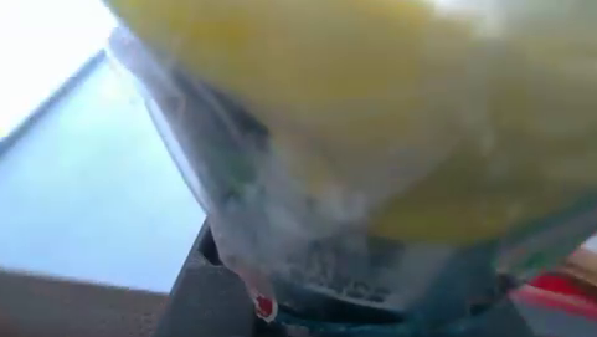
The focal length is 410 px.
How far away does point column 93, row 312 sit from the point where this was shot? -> 34.3 cm
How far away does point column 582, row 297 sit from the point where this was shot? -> 24.4 cm
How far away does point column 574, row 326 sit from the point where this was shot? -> 25.5 cm
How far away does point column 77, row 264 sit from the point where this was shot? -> 35.4 cm
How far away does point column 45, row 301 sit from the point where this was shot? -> 34.8 cm
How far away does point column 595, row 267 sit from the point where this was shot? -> 22.2 cm
